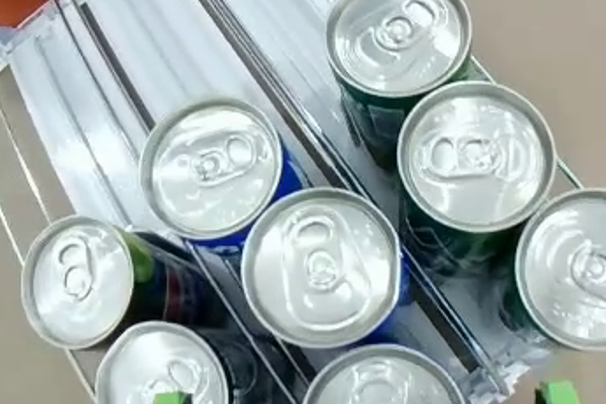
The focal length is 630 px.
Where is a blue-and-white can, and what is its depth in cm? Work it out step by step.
Position in the image: (324, 269)
Edges: (241, 267), (401, 267)
Apparent size = 401 - 241 = 160 px
Physical size ≈ 5.1 cm
Distance from the camera = focal length × physical size / apparent size = 630 × 5.1 / 160 = 20.1 cm
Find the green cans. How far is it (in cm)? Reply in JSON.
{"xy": [469, 151], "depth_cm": 20.2}
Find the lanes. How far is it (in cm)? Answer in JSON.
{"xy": [155, 6], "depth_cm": 38.5}
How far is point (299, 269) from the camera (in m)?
0.199
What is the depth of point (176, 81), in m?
0.370
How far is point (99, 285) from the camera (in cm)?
22.4
